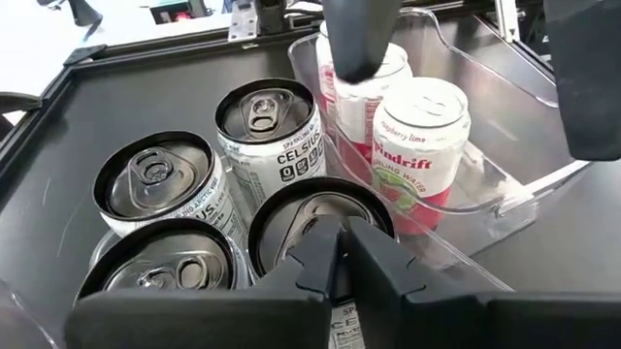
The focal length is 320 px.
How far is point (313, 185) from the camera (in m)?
0.122
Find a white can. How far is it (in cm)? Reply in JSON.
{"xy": [421, 122], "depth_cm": 19.7}
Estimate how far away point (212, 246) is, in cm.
10.9
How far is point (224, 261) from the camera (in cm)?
10.4
